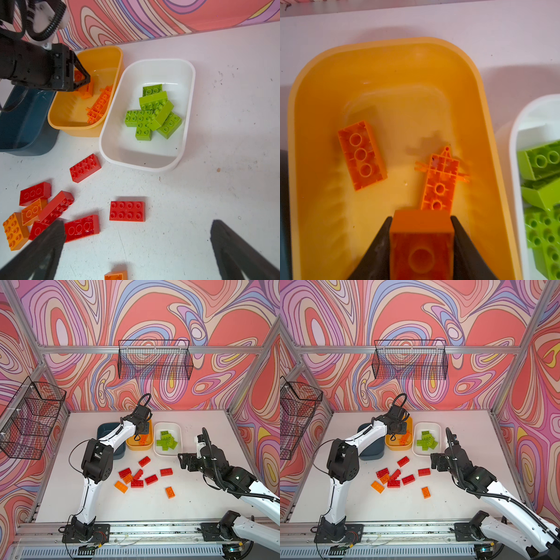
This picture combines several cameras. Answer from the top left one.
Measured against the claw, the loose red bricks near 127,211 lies left.
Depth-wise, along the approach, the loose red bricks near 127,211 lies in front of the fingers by 138 mm.
